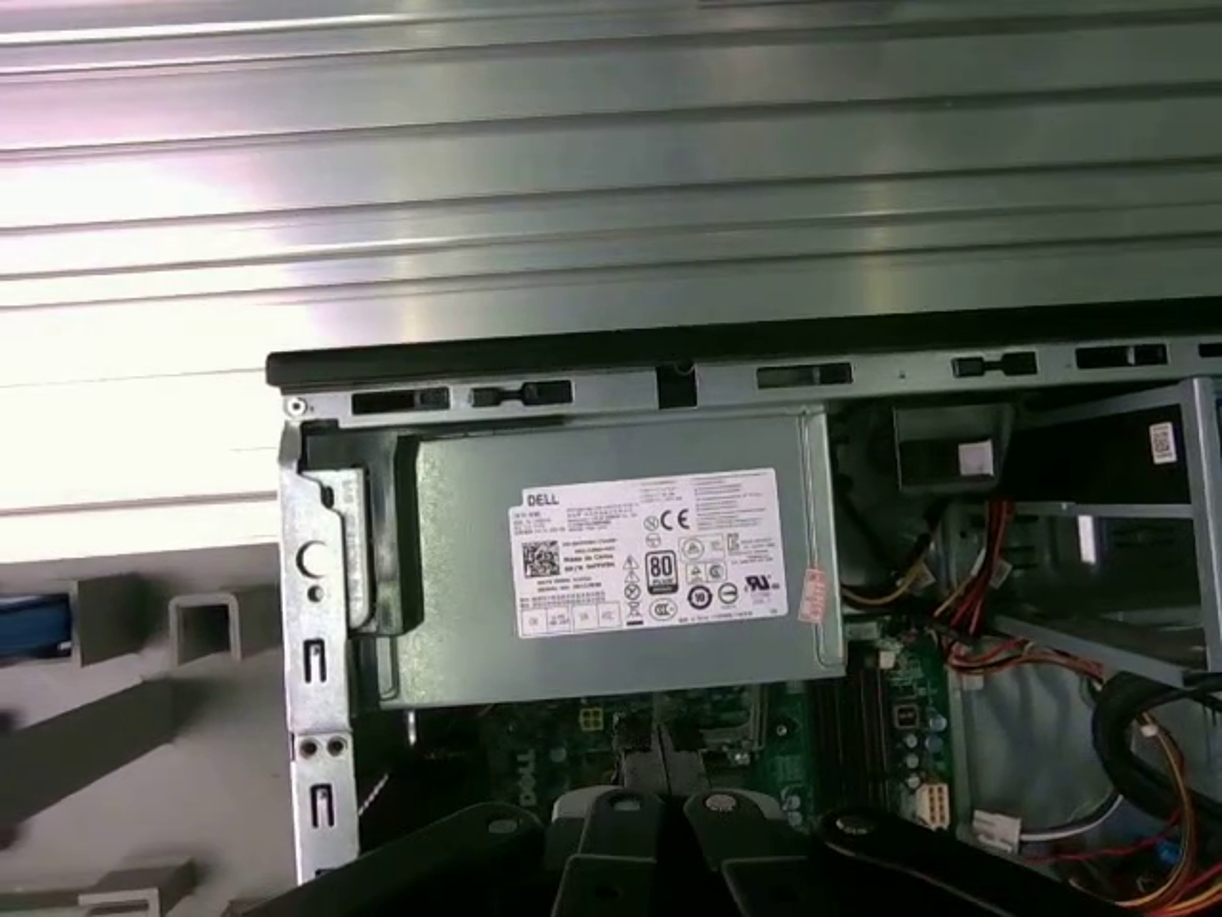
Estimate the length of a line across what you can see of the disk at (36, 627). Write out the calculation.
Actual size ≈ 2.5 cm
Edges: (36, 597), (36, 658)
Apparent size = 658 - 597 = 61 px
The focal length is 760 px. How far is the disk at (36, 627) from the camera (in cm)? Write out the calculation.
Distance from the camera = focal length × actual size / apparent size = 760 × 2.5 / 61 = 31.1 cm
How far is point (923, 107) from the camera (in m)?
0.387
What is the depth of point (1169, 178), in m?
0.389
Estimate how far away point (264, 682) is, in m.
0.364
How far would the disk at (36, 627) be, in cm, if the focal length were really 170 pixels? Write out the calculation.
Distance from the camera = focal length × actual size / apparent size = 170 × 2.5 / 61 = 7.0 cm
